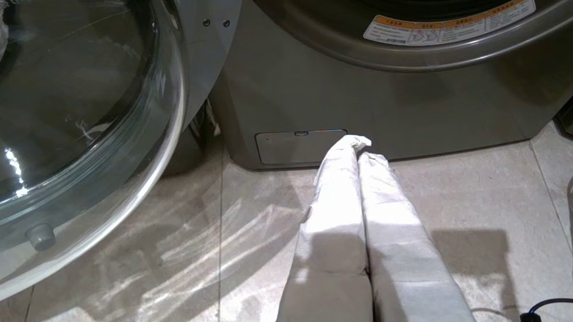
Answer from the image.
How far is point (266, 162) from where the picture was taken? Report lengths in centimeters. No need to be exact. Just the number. 75
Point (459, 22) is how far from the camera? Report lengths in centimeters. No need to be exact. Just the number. 52
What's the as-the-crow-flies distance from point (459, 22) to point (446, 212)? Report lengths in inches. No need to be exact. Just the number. 14
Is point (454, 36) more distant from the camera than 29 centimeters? yes
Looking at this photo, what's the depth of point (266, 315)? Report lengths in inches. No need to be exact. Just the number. 26
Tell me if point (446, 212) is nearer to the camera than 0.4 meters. no
